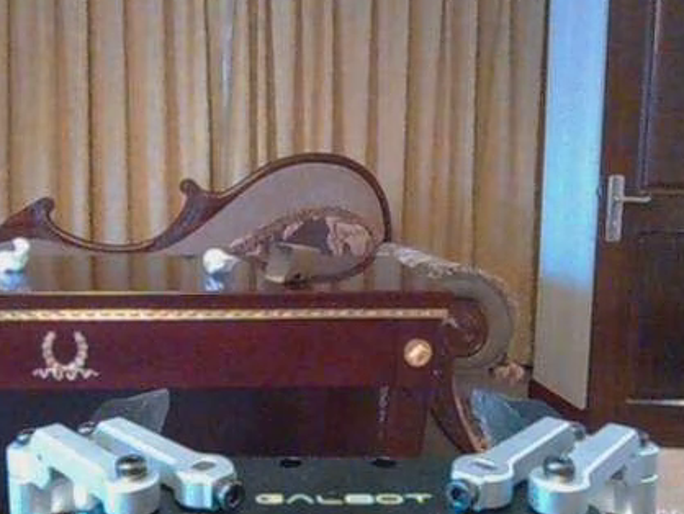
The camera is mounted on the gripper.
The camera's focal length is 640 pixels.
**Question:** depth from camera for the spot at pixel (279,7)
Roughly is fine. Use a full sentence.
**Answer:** From where the picture was taken, the spot at pixel (279,7) is about 297 cm away.

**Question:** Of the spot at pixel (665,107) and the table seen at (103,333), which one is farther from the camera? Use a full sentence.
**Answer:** Checking the table seen at (103,333) against the spot at pixel (665,107), the farther from the camera turns out to be the spot at pixel (665,107).

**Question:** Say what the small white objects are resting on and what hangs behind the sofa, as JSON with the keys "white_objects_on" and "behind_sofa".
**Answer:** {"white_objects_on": "table", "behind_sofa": "curtains"}

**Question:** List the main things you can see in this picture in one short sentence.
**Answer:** There is a dark wooden table with small white objects on it, a carved sofa with a cushion, long curtains, a door and a metal gripper.

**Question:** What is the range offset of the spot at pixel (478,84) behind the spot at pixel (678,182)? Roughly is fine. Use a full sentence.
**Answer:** Depth-wise, the spot at pixel (478,84) exceeds the spot at pixel (678,182) by 86 cm.

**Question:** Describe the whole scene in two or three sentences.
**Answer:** A robot gripper with silver fingers faces a glossy, reddish-brown table decorated with gold trim and a wreath emblem. Behind it are a sofa with a curved wooden frame and tall beige-gold curtains. A dark wooden door with a metal handle stands at the right.

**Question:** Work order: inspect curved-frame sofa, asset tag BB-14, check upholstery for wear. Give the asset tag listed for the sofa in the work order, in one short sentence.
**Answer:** The sofa's asset tag is BB-14.

